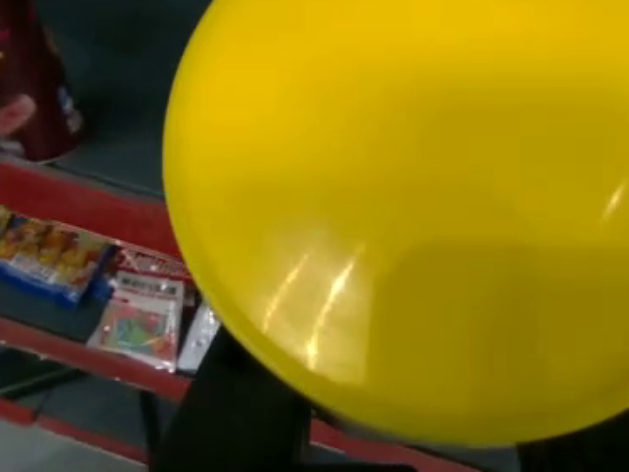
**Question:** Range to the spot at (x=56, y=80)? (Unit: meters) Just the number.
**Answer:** 0.389

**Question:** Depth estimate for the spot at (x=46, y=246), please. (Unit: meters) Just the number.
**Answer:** 0.842

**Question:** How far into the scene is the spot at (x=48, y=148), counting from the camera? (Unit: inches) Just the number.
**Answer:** 16.3

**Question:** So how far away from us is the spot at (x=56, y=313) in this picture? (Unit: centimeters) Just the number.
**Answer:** 81.6

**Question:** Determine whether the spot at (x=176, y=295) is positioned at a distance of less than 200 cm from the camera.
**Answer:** Yes.

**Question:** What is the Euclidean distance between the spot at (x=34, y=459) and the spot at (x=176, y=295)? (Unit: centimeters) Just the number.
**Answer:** 67.3

